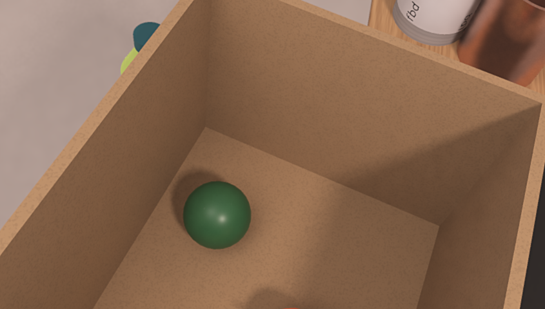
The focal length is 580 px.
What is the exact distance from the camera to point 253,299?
1.832 ft

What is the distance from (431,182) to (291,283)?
171 millimetres

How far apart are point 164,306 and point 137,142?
17.0cm

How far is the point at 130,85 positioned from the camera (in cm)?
41.0

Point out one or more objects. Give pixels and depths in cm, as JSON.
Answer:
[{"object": "ball", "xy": [217, 215], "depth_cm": 53.3}]

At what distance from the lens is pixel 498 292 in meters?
0.371

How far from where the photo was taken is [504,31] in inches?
18.13

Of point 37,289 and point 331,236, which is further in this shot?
point 331,236

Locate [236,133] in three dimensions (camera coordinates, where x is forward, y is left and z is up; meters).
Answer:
(0.646, 0.040, 0.023)

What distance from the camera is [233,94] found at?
594mm

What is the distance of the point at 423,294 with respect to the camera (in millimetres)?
570

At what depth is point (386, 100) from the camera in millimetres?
513

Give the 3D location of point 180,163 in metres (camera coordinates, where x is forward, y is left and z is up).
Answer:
(0.623, 0.098, -0.010)

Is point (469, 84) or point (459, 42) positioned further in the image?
point (459, 42)

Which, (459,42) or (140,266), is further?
(140,266)

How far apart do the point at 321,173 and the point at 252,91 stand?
0.417 feet

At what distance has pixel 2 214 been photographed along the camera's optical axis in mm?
1257

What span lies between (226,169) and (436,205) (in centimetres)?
22.6
